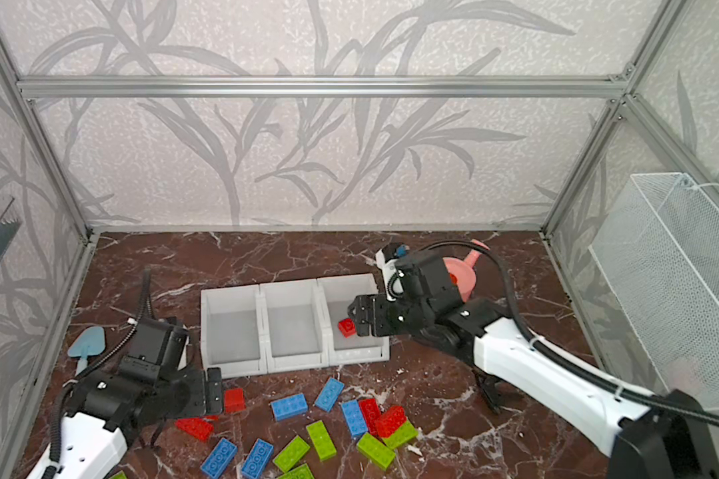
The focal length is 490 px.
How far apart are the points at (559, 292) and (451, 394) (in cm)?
38.7
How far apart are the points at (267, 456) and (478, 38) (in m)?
0.855
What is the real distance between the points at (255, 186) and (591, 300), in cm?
82.4
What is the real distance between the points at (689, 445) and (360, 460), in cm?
51.4
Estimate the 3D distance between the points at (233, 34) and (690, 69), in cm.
80.1
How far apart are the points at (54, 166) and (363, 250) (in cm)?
73.0
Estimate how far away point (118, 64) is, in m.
0.948
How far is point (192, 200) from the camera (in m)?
1.210
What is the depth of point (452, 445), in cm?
89.0
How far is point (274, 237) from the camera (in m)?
1.216
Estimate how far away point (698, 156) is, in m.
0.829
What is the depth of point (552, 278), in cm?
114.2
